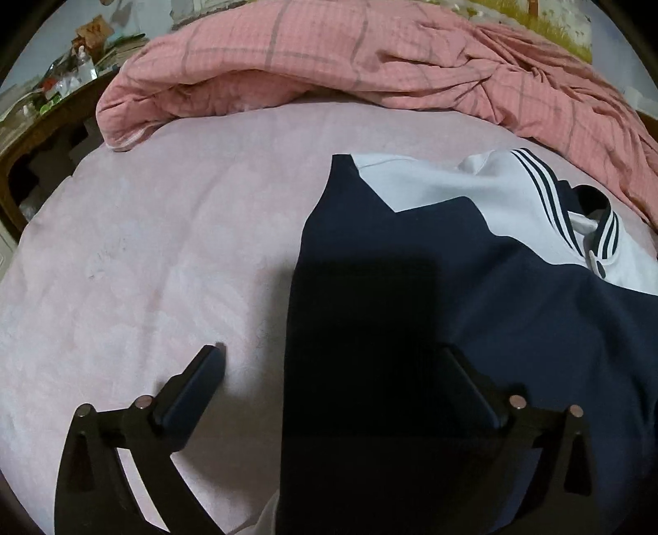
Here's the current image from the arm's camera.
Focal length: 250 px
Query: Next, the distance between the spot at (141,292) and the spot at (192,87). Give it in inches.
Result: 12.8 in
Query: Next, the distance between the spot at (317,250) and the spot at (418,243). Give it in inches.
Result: 2.1 in
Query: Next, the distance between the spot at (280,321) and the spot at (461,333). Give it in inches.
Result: 3.3 in
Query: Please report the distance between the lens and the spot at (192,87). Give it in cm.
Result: 25.5 cm
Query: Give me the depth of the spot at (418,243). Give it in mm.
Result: 129 mm
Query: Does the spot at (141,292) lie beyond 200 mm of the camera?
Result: no
